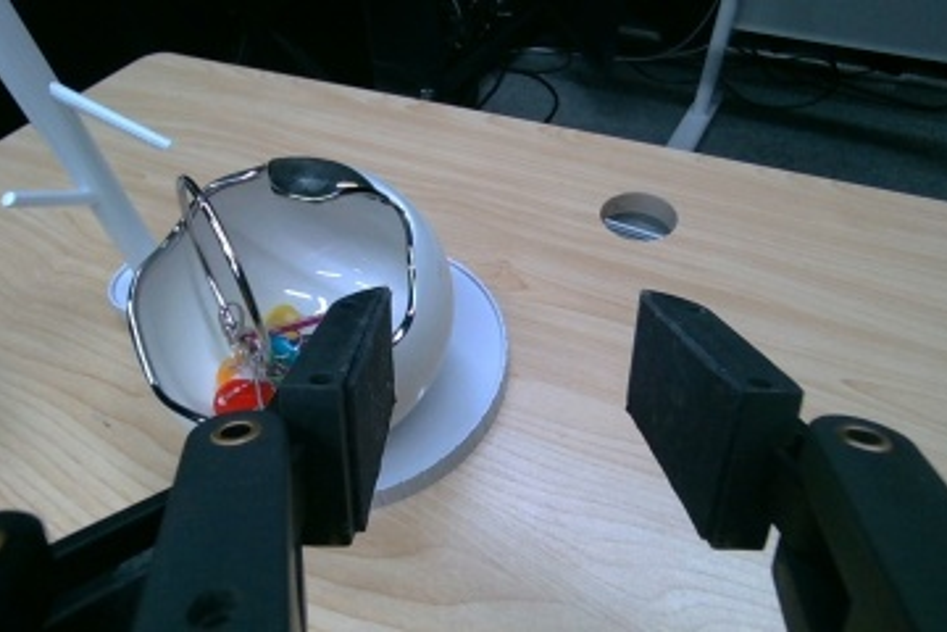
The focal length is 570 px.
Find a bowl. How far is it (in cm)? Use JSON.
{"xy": [295, 233], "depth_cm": 28.0}
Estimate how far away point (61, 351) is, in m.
0.34
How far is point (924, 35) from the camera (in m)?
1.25
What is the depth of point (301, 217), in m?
0.27
